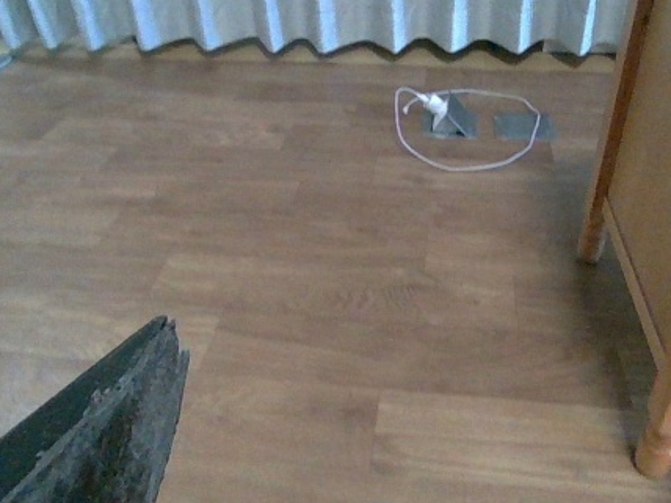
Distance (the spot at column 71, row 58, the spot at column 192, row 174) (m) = 0.78
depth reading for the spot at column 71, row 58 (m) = 1.73
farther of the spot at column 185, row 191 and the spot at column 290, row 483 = spot at column 185, row 191
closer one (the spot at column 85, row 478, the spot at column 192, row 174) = spot at column 85, row 478
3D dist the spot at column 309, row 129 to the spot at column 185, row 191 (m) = 0.32
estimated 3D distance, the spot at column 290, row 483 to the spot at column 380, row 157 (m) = 0.72
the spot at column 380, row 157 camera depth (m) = 1.26
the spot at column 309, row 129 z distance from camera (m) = 1.36
